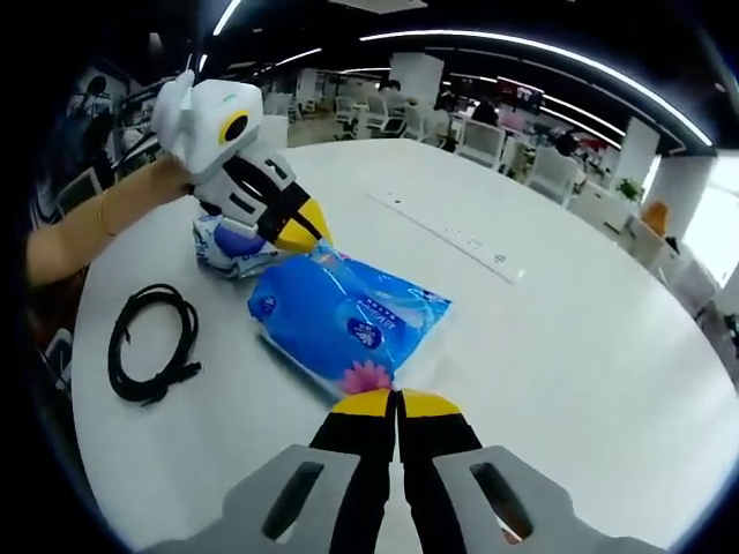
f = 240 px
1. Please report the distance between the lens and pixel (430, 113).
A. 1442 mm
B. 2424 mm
B. 2424 mm
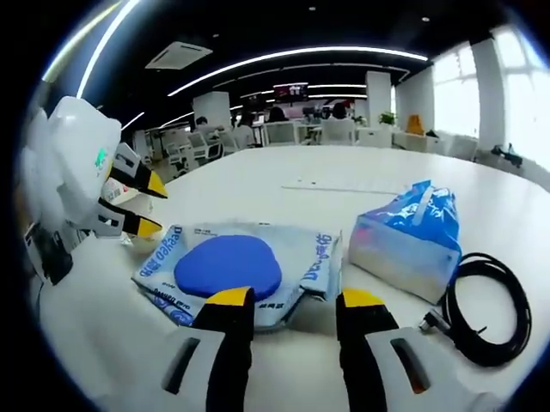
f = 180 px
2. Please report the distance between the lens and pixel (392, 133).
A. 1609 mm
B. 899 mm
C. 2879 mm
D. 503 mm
C. 2879 mm
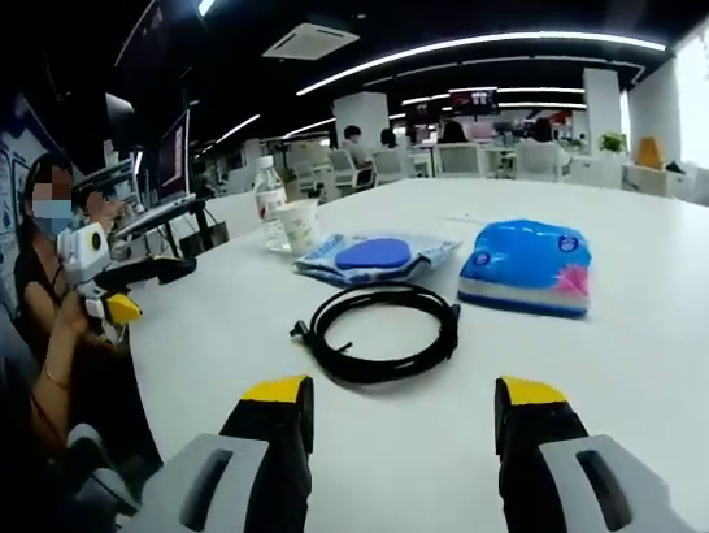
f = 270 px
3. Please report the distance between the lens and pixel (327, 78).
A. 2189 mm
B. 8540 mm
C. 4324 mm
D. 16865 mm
C. 4324 mm
